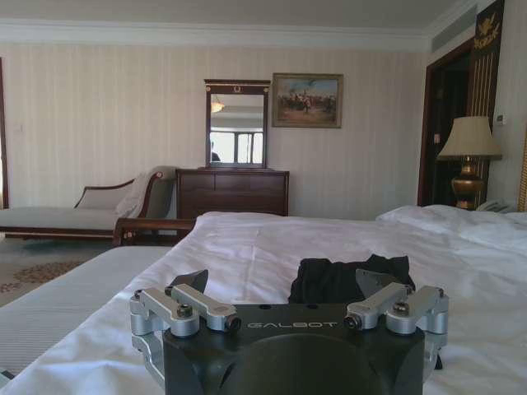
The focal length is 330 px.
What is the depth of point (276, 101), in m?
3.638
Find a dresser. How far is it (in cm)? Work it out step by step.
Position in the image: (206, 189)
Edges: (176, 193), (287, 193)
Apparent size = 287 - 176 = 111 px
True size ~ 111.8 cm
Depth = focal length * true size / apparent size = 330 * 111.8 / 111 = 332.4 cm
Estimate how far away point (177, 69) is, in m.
3.609
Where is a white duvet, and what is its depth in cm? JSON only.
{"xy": [471, 254], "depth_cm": 100.9}
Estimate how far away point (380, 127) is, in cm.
367.7
